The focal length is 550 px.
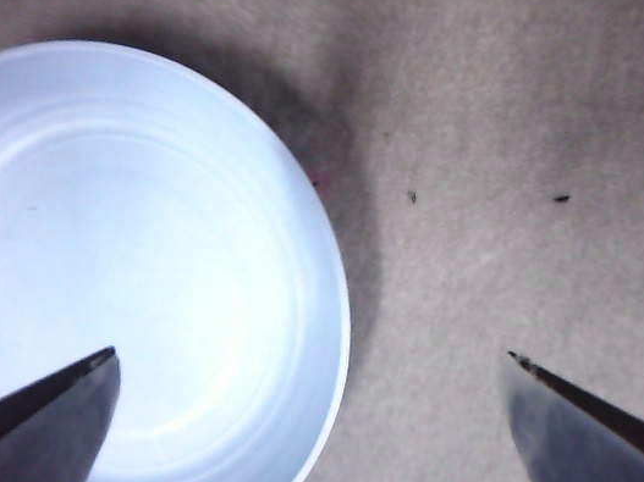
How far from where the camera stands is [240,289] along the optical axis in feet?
0.742

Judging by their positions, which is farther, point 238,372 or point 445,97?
point 238,372

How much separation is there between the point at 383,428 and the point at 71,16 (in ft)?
0.688

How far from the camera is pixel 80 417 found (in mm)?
107

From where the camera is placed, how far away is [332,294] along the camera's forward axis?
21.4 centimetres

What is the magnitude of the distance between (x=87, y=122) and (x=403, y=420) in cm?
17.8

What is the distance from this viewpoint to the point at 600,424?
9.7cm

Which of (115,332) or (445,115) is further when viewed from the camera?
(115,332)

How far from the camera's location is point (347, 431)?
0.227 metres

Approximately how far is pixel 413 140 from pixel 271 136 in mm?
55

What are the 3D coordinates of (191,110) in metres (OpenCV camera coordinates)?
(-0.052, -0.052, 0.220)

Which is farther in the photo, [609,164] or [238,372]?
[238,372]

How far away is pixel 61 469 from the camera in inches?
4.02

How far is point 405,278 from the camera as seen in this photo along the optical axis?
218 millimetres

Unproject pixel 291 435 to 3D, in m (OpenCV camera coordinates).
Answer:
(-0.013, 0.081, 0.227)

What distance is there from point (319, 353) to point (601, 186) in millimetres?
125

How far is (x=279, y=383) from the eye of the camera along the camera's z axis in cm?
22.7

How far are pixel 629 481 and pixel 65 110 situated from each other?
22.7cm

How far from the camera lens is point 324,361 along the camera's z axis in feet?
0.720

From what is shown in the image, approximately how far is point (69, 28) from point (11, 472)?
19.2 cm

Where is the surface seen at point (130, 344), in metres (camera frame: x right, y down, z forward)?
(-0.082, 0.044, 0.234)
